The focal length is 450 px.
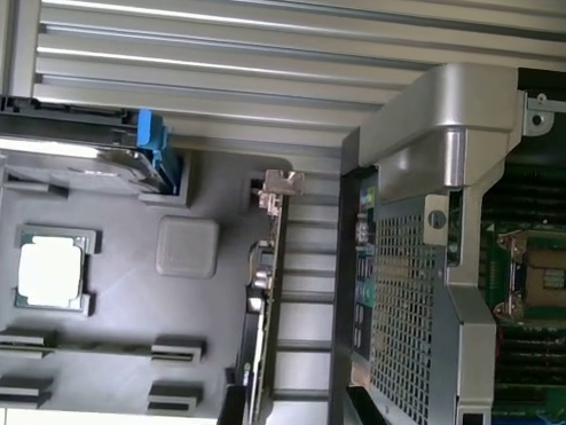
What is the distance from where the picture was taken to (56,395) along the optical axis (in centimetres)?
32.1

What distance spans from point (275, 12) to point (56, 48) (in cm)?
17.7

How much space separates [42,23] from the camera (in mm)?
350

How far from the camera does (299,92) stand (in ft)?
1.229

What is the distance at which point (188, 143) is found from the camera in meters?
0.360

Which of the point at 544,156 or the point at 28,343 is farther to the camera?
the point at 544,156

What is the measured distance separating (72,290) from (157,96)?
0.163m

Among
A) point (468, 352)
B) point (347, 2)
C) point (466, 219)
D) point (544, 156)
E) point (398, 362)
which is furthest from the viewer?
point (347, 2)

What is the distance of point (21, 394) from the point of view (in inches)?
11.70

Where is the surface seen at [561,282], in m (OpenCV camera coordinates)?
(0.226, 0.057, 0.371)

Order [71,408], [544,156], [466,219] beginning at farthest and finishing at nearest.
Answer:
[544,156] → [71,408] → [466,219]

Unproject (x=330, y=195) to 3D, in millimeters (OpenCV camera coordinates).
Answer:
(38, -14, 372)

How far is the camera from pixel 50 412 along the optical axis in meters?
0.329

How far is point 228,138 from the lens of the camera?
36.4 cm

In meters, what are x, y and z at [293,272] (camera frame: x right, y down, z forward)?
(0.008, 0.048, 0.364)

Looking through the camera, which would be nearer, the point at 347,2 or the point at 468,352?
the point at 468,352

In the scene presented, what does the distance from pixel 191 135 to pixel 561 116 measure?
249 millimetres

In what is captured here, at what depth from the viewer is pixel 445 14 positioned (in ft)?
1.302

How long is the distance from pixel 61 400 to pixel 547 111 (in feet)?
1.177

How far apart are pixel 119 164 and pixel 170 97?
164mm

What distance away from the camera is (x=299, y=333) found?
361mm

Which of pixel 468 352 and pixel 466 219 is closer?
pixel 468 352

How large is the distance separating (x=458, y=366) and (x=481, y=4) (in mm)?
336
